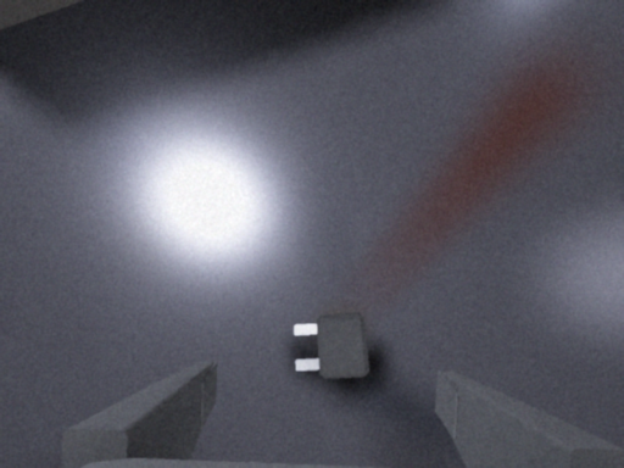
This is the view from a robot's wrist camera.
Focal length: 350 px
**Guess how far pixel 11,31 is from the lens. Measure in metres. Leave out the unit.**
0.333

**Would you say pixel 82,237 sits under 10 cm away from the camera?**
nope

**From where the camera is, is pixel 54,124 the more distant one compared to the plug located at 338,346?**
yep

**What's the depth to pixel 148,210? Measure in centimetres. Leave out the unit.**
27.5

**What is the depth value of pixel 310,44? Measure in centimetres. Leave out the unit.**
30.3

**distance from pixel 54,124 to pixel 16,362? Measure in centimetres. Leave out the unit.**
19.4

